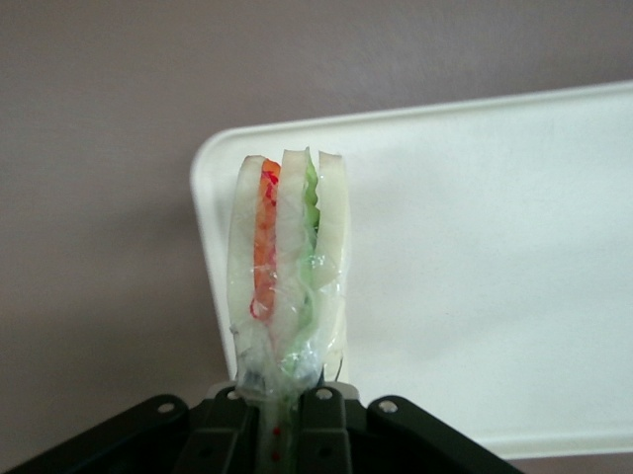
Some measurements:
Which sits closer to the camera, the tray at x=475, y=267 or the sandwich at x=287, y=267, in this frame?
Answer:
The sandwich
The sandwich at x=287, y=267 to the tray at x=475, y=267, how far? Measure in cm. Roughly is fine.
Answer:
17 centimetres
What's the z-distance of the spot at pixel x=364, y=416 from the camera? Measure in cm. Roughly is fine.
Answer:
11 centimetres
